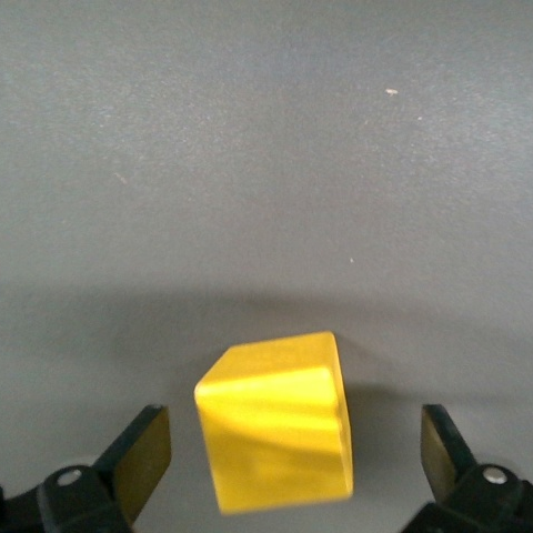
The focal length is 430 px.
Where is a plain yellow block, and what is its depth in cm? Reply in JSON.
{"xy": [271, 402], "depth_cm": 13.9}
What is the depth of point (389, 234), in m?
0.190
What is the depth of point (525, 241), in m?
0.189
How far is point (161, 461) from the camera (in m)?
0.144
